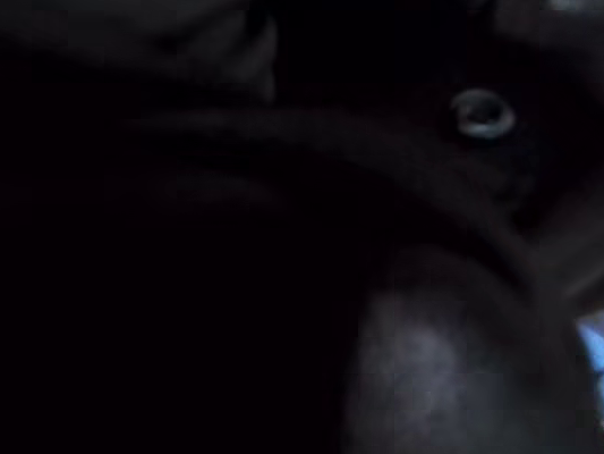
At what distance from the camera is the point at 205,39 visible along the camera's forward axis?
9.4 centimetres

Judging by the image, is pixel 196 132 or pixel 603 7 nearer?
pixel 196 132

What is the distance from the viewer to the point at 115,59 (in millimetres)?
83

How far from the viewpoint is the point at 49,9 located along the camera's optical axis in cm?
7.9

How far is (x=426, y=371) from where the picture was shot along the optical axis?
0.06 m

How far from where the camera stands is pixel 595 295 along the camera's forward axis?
0.10 meters

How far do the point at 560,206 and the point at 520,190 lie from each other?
0.035ft

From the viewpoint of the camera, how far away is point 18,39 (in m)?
0.08

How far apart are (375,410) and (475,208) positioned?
0.04m

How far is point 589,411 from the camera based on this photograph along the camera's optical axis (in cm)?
4.5

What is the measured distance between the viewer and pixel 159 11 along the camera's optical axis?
0.09m

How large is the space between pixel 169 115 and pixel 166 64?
0.096ft

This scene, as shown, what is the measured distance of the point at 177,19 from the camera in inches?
3.50

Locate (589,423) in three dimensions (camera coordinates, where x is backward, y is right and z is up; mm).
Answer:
(-44, 35, -24)

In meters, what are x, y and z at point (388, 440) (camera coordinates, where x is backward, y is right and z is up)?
(-0.052, 0.012, -0.031)

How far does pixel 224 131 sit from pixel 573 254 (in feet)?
0.31

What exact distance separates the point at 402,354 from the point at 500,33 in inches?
4.35

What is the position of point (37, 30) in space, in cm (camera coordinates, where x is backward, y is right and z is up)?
(-7.7, -5.7, 4.2)

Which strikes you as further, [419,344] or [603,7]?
[603,7]

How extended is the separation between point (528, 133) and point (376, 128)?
6.5 centimetres
